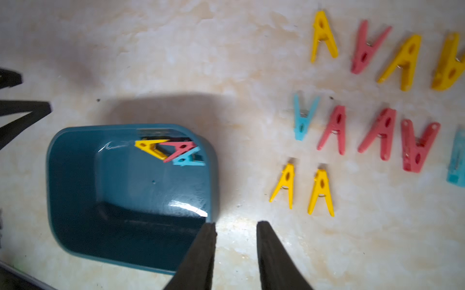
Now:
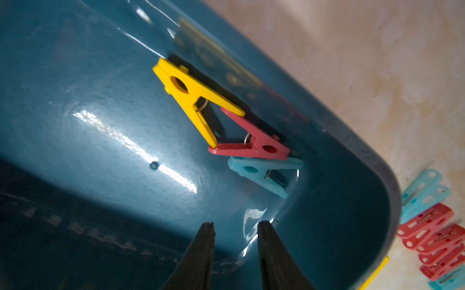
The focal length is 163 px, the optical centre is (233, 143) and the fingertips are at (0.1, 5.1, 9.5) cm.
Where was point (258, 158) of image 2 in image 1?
[180, 153]
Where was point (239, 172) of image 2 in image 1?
[180, 164]
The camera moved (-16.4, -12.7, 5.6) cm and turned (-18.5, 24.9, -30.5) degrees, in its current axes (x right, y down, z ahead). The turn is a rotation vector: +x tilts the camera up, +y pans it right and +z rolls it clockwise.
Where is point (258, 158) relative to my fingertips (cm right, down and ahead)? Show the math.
Same point in image 1: (180, 153)
Lens distortion: small
Corrected for the turn = (180, 153) rotated by (18.5, -24.9, 30.5) degrees = (97, 32)
Parallax in x = 97 - 258 = -161 px
Pixels from centre = 97 - 233 = -136 px
Depth = (focal length × move right - pixels from centre × move ahead) / parallax = (163 × (-16.4) - (-136) × 5.6) / (-161) = (-2673.2 - (-761.6)) / (-161) = -1911.6 / (-161) = 11.9 cm
Right of the camera = (x - centre x) × depth / focal length = (258 - 233) × 11.9 / 163 = 1.8 cm
Down from the camera = (y - centre y) × depth / focal length = (158 - 143) × 11.9 / 163 = 1.1 cm
Offset = (right, down, depth) - fingertips = (1.8, 1.1, 11.9) - (0.1, 5.1, 9.5) = (1.7, -4.0, 2.4) cm
Between the fingers? no
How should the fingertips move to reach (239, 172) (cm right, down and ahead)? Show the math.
Same point in image 1: (180, 164)
Lens distortion: small
Corrected for the turn = (180, 164) rotated by (18.5, -24.9, 30.5) degrees = (91, 46)
Parallax in x = 91 - 239 = -148 px
Pixels from centre = 91 - 233 = -142 px
Depth = (focal length × move right - pixels from centre × move ahead) / parallax = (163 × (-16.4) - (-142) × 5.6) / (-148) = (-2673.2 - (-795.2)) / (-148) = -1878 / (-148) = 12.7 cm
Right of the camera ≈ 0.5 cm
Down from the camera ≈ 2.1 cm
Offset = (right, down, depth) - fingertips = (0.5, 2.1, 12.7) - (0.1, 5.1, 9.5) = (0.4, -3.0, 3.2) cm
Between the fingers? no
